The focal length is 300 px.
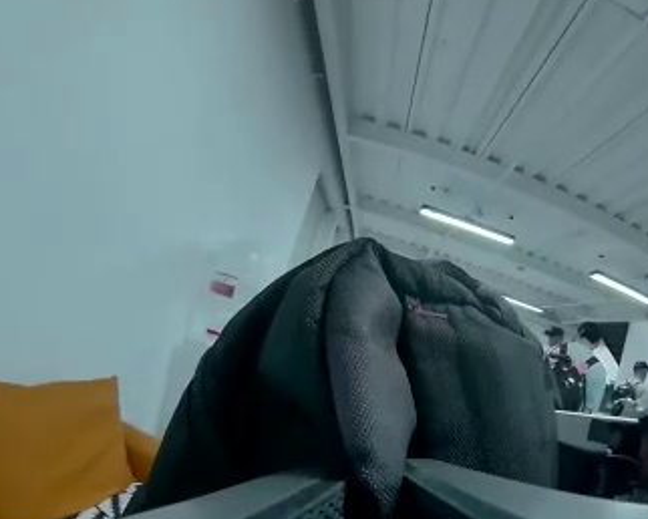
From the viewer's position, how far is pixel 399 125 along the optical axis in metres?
2.701

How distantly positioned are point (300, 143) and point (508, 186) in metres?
1.866

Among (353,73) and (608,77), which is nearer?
(608,77)

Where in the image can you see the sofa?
(35, 439)

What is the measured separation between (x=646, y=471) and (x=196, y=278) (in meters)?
1.710

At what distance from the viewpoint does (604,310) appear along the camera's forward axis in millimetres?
3208

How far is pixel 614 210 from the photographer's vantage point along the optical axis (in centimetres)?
222.4

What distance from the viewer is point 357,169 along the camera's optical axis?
12.715 ft

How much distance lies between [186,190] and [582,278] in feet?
15.792

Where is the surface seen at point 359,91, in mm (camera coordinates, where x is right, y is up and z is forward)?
(256, 1427, 2463)

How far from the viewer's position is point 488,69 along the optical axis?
1.709 m

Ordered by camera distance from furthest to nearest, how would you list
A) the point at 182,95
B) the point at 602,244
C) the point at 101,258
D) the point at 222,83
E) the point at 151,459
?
the point at 602,244 > the point at 222,83 > the point at 182,95 > the point at 101,258 > the point at 151,459

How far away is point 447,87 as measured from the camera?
6.639 feet

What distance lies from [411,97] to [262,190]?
139.5cm

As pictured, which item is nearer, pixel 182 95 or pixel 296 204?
pixel 182 95

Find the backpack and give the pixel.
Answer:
(355, 381)

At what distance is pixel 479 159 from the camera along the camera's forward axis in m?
2.567

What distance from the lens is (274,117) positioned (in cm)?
189.6

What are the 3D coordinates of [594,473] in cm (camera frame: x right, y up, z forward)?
(22.1, -17.4, 15.1)
